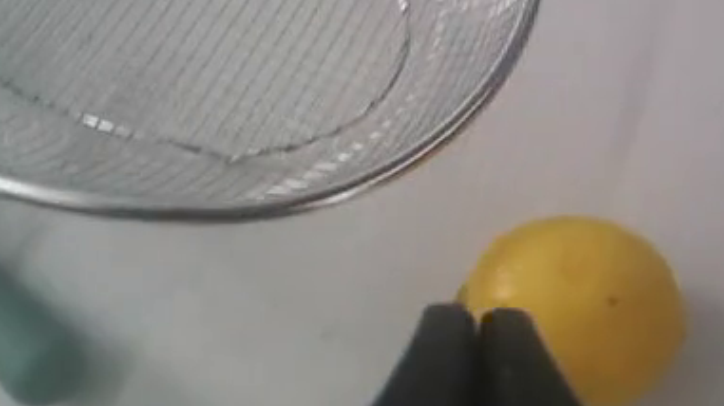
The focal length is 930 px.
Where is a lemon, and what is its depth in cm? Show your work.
Location: (597, 289)
Edges: (507, 234), (668, 364)
Size in pixels = sqrt((668 - 507)^2 + (364 - 234)^2) = 207 px
Physical size ≈ 5.8 cm
Depth = focal length * physical size / size in pixels = 930 * 5.8 / 207 = 26.1 cm
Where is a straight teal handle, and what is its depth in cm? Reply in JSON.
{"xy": [18, 340], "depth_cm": 28.9}
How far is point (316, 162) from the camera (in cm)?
33.7
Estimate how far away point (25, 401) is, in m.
0.288
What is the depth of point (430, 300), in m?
0.316
